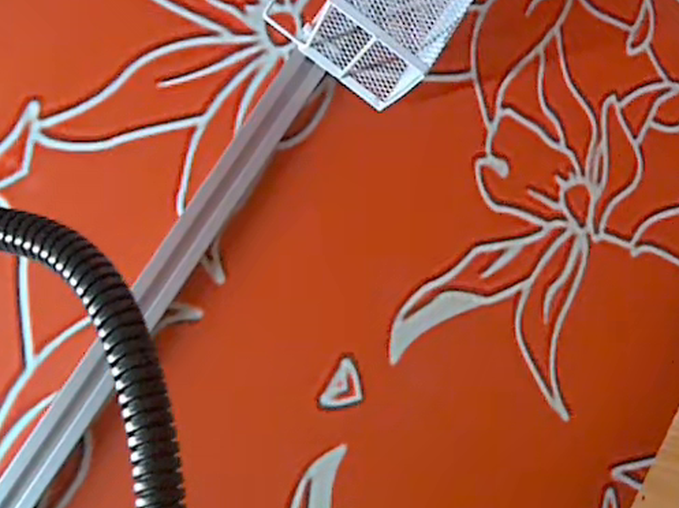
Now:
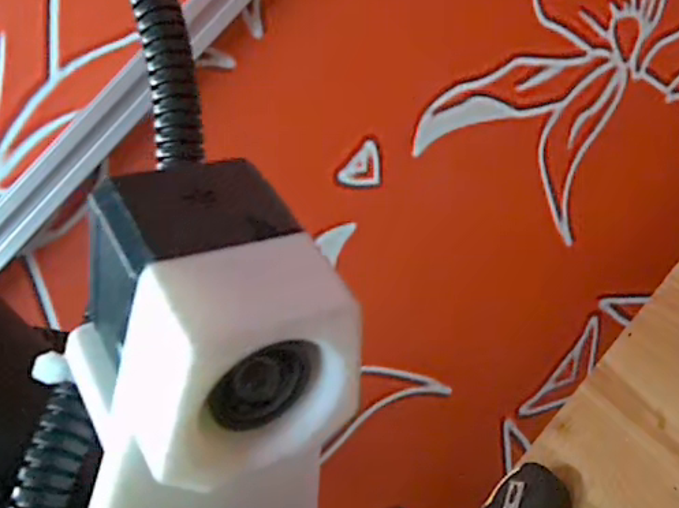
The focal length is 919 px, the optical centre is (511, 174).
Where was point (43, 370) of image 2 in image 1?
moved
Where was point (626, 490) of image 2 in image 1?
out of view
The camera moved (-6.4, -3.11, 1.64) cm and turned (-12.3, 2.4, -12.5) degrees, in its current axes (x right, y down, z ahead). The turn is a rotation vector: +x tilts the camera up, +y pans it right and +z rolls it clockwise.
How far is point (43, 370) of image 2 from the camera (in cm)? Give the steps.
Same point in image 1: it moved, so can't triangulate
Estimated depth ≈ 19.0 cm
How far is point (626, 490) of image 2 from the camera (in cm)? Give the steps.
Same point in image 1: out of view, so can't triangulate
Estimated depth ≈ 67.7 cm
